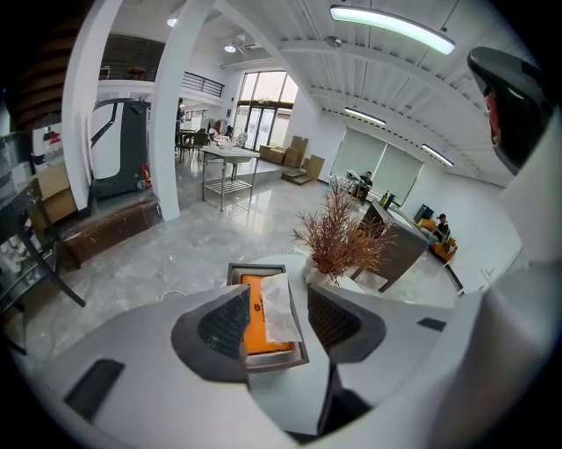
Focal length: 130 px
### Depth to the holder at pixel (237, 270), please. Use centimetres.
Approximately 26.8 centimetres

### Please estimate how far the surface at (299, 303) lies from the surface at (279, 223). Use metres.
Approximately 1.587 metres

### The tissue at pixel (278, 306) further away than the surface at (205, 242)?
No

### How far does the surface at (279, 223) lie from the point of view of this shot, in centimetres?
Approximately 189.0 centimetres

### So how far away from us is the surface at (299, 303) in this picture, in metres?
Approximately 0.316 metres

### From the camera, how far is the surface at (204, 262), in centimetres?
Approximately 103.6 centimetres

